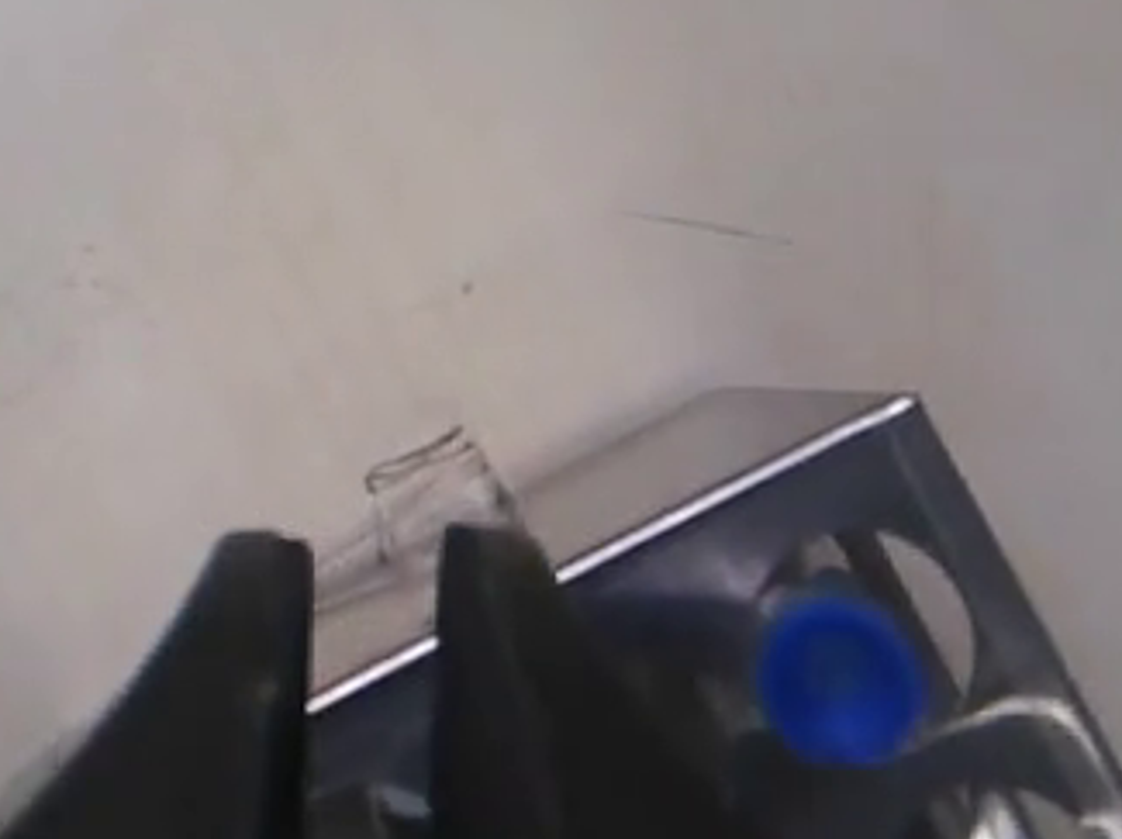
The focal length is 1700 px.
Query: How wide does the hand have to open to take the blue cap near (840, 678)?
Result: 1.2 cm
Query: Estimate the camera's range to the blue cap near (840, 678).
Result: 12.8 cm
